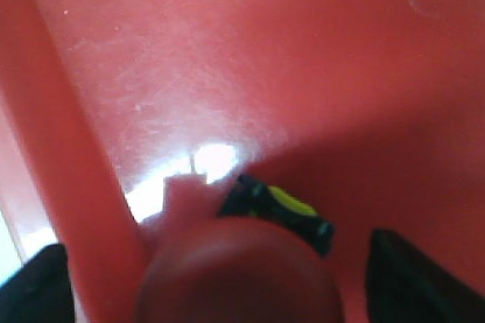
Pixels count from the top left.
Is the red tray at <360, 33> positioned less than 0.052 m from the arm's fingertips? No
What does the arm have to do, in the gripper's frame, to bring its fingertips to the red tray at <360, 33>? 0.042 m right, 0.035 m up and 0.077 m forward
